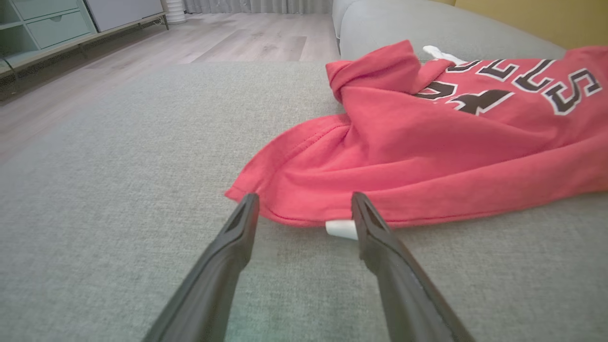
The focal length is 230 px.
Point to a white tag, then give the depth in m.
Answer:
(339, 228), 0.120 m

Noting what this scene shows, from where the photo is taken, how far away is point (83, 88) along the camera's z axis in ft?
4.054

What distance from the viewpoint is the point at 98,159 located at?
0.605ft

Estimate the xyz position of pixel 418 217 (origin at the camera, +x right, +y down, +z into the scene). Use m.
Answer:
(0.063, 0.020, 0.126)

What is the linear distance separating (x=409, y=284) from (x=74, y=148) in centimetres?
27.5

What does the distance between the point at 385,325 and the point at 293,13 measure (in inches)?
145.66

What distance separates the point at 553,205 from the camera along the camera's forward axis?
5.49 inches

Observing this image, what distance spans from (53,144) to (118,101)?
8.7cm

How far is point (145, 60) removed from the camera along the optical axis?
5.193 feet

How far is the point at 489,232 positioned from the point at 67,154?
0.322 metres

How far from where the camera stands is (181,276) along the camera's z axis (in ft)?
0.386

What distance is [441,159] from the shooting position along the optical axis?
14.7 centimetres

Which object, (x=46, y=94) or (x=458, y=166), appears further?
(x=46, y=94)

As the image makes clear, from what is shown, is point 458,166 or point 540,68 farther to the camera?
point 540,68

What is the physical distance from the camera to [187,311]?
56 millimetres

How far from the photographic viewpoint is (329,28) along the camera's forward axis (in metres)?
2.299

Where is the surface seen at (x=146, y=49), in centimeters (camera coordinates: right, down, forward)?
(-123.6, -103.9, 177.7)

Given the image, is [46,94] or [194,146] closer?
[194,146]
